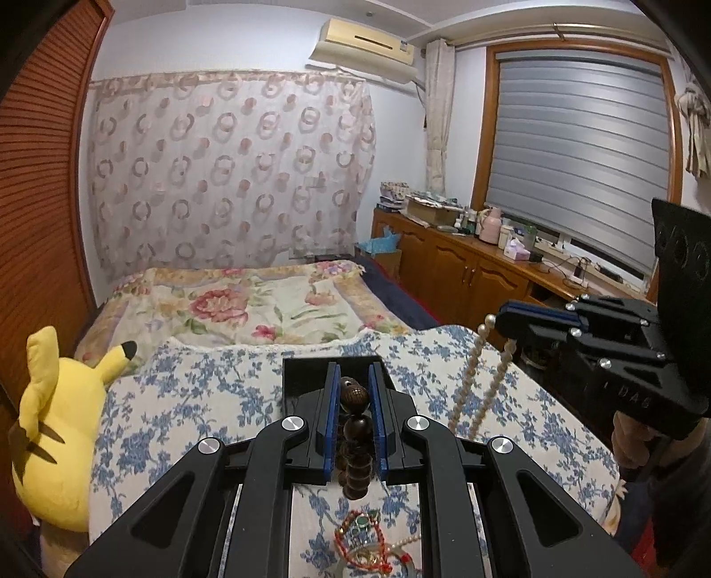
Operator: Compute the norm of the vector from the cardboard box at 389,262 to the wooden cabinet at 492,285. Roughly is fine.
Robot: 841 mm
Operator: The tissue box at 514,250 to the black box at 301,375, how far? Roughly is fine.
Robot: 1471 mm
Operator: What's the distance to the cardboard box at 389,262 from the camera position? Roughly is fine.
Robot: 2036 mm
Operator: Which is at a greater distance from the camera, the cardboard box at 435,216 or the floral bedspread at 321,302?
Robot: the cardboard box
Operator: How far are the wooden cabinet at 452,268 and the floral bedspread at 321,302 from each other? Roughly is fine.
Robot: 927 mm
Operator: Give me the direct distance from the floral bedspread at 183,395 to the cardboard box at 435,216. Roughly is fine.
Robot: 1801 mm
